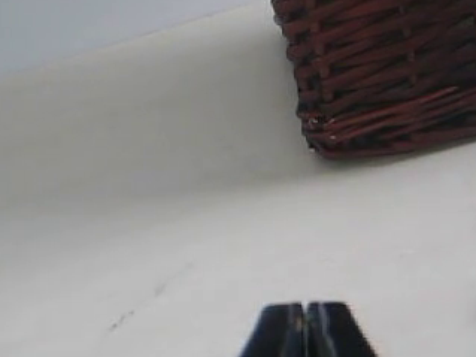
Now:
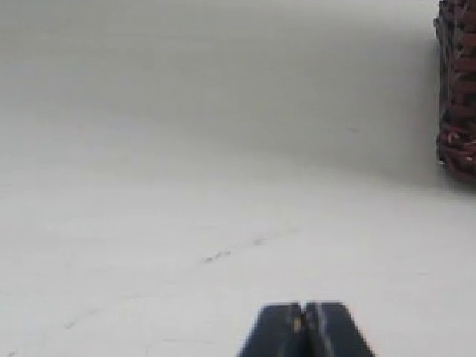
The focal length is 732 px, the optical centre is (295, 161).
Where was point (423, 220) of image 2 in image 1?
[310, 210]
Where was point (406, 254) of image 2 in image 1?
[302, 248]
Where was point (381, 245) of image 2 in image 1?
[277, 249]
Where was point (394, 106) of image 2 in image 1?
[259, 111]
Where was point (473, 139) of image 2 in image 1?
[330, 118]
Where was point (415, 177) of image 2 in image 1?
[293, 171]
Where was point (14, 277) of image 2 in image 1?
out of view
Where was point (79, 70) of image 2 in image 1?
out of view
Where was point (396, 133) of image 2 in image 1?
[266, 136]
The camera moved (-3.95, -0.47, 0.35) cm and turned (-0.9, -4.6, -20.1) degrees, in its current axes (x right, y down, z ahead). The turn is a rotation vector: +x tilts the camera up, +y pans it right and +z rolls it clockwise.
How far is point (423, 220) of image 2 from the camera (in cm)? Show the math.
Match in image 1: (310, 210)
Lens distortion: small
Without the rotation = (310, 210) rotated by (0.9, 4.6, 20.1) degrees = (352, 211)
Parallax in x = 352 - 423 = -71 px
Pixels from centre = 352 - 295 = 57 px
Depth = (focal length * move right - pixels from centre * move ahead) / parallax = (732 * (-3.95) - 57 * 0.35) / (-71) = (-2891.4 - 19.95) / (-71) = -2911.35 / (-71) = 41.0 cm
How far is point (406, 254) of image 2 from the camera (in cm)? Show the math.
Match in image 1: (302, 248)
Lens distortion: small
Without the rotation = (302, 248) rotated by (0.9, 4.6, 20.1) degrees = (331, 244)
Parallax in x = 331 - 406 = -75 px
Pixels from centre = 331 - 295 = 36 px
Depth = (focal length * move right - pixels from centre * move ahead) / parallax = (732 * (-3.95) - 36 * 0.35) / (-75) = (-2891.4 - 12.6) / (-75) = -2904 / (-75) = 38.7 cm
